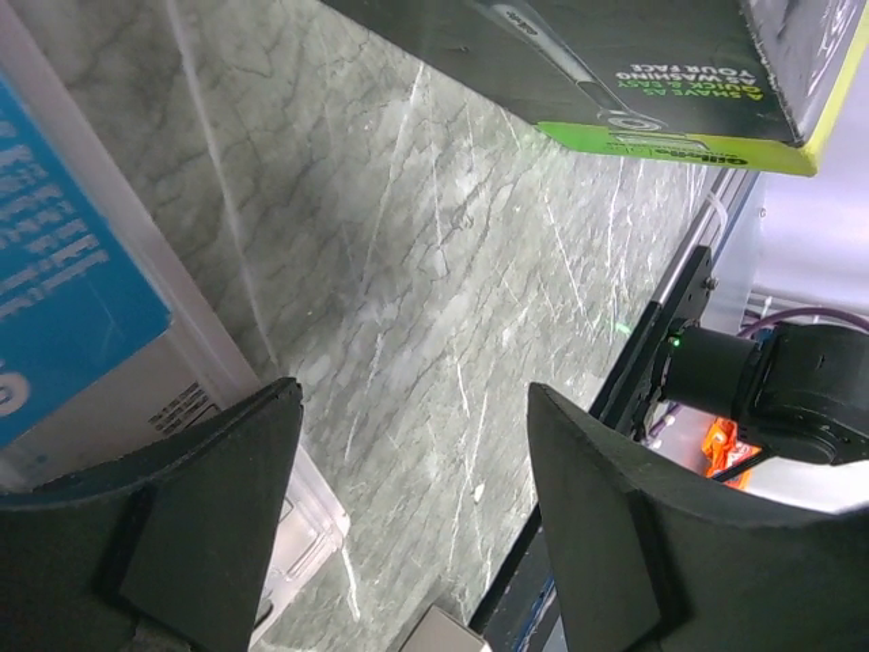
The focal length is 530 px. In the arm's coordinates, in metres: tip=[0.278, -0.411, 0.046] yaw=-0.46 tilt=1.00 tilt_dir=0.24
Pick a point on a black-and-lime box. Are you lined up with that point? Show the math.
Black-and-lime box: pixel (720, 82)
Spot straight below the gripper: (337, 364)
Gap right in the picture ~ 0.047 m
Gap up in the picture ~ 0.081 m
Picture right, in the arm's axes = (cos(yaw), sin(yaw)) = (cos(-0.46), sin(-0.46)) = (0.896, -0.444)
Picture up, in the arm's axes = (-sin(yaw), cos(yaw)) = (0.444, 0.896)
Move = gap right * picture right + gap up * picture up = 0.047 * (0.896, -0.444) + 0.081 * (0.444, 0.896) = (0.078, 0.052) m
Goal = tip + move = (0.278, -0.411) + (0.078, 0.052) = (0.356, -0.359) m
Distance to move = sqrt(0.078**2 + 0.052**2) = 0.094 m
Lined up (within 0.02 m)? 0.094 >= 0.02, so no
